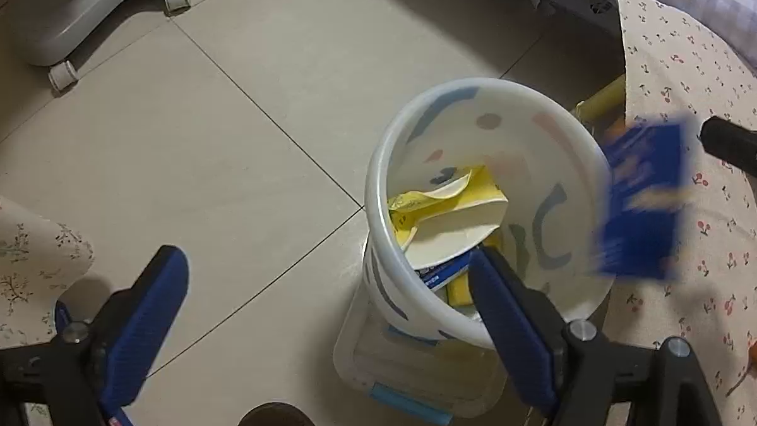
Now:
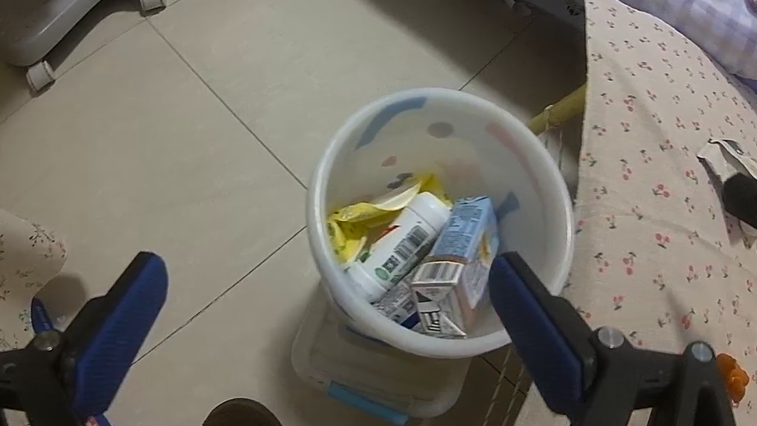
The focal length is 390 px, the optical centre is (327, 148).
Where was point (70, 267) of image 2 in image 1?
[96, 269]
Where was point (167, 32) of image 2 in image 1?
[193, 32]
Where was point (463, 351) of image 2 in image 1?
hidden
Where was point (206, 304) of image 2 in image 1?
[239, 306]
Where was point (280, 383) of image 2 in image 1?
[317, 386]
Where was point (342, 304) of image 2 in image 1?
[407, 296]
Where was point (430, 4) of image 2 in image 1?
[457, 3]
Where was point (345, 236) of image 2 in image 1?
[395, 226]
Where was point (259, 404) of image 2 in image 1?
[294, 408]
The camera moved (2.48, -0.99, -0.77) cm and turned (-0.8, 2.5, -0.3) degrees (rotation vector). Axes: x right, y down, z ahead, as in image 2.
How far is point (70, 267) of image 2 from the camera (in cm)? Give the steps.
In image 1: (96, 269)
Lens distortion: too large to triangulate
Estimated depth: about 48.7 cm
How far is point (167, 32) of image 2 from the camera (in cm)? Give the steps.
In image 1: (193, 32)
Lens distortion: too large to triangulate
Estimated depth: about 74.1 cm
